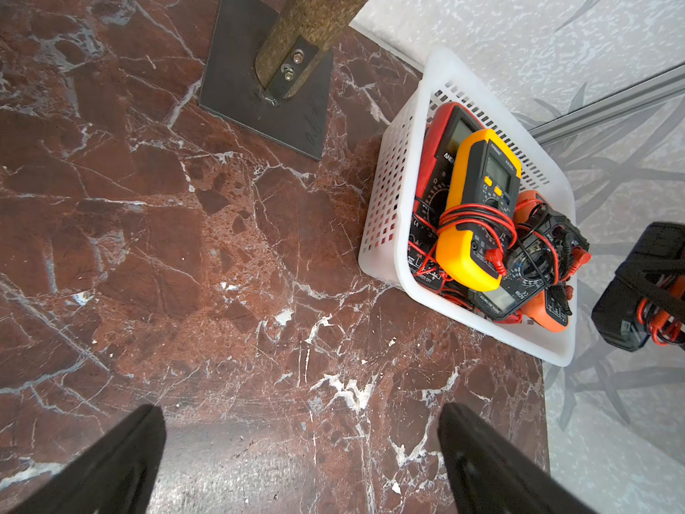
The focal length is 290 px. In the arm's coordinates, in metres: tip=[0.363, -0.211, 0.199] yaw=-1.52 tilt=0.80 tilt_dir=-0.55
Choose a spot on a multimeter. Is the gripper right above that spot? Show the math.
Multimeter: pixel (486, 175)
Going straight down, the gripper lands at: (195, 349)
Error right in the picture ≈ 0.232 m
Error up in the picture ≈ 0.147 m
Picture right, in the arm's axes = (cos(yaw), sin(yaw)) = (cos(-1.52), sin(-1.52)) = (0.051, -0.999)
Picture up, in the arm's axes = (-sin(yaw), cos(yaw)) = (0.999, 0.051)
Move = error right * picture right + error up * picture up = 0.232 * (0.051, -0.999) + 0.147 * (0.999, 0.051) = (0.159, -0.224) m
New position = tip + move = (0.363, -0.211) + (0.159, -0.224) = (0.522, -0.435) m
Distance to move = sqrt(0.159^2 + (-0.224)^2) = 0.275 m
Lined up (within 0.02 m)? 0.275 >= 0.02, so no
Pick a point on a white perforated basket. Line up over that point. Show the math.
White perforated basket: pixel (449, 82)
Going straight down, the gripper lands at: (195, 349)
Error right in the picture ≈ 0.254 m
Error up in the picture ≈ 0.275 m
Picture right, in the arm's axes = (cos(yaw), sin(yaw)) = (cos(-1.52), sin(-1.52)) = (0.051, -0.999)
Picture up, in the arm's axes = (-sin(yaw), cos(yaw)) = (0.999, 0.051)
Move = error right * picture right + error up * picture up = 0.254 * (0.051, -0.999) + 0.275 * (0.999, 0.051) = (0.288, -0.240) m
New position = tip + move = (0.363, -0.211) + (0.288, -0.240) = (0.651, -0.451) m
Distance to move = sqrt(0.288^2 + (-0.240)^2) = 0.375 m
Lined up before moving (within 0.02 m)? 0.375 >= 0.02, so no
